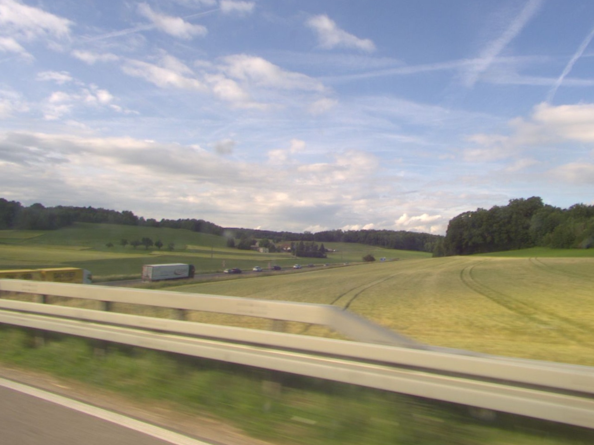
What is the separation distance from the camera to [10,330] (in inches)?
271

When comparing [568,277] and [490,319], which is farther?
[568,277]

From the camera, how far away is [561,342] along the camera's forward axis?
20687 millimetres

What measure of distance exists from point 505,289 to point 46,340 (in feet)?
168

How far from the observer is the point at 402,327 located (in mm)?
28499

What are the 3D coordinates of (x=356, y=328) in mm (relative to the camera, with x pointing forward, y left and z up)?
(28611, -3857, -6477)

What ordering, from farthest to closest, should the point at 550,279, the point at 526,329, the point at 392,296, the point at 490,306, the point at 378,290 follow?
the point at 550,279 → the point at 378,290 → the point at 392,296 → the point at 490,306 → the point at 526,329

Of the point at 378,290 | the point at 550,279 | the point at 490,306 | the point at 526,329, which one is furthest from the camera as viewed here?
the point at 550,279

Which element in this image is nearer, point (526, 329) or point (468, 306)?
point (526, 329)

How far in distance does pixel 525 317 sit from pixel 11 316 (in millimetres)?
31627

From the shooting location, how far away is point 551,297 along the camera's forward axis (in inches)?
1589

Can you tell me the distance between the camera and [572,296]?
39.8 metres

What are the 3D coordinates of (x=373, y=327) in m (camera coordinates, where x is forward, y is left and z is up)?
(29.09, -5.04, -6.54)

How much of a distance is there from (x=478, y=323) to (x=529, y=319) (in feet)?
14.5

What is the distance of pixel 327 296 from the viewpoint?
168 ft

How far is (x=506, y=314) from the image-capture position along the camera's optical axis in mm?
30871

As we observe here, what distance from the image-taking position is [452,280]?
6972 centimetres

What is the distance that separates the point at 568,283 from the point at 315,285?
37.3m

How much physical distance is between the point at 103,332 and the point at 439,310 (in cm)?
3379

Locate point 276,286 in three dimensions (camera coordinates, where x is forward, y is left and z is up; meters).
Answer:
(77.33, 3.32, -10.30)

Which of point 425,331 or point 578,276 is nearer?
point 425,331

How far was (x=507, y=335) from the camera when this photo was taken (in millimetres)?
23747

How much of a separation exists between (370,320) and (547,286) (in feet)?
105
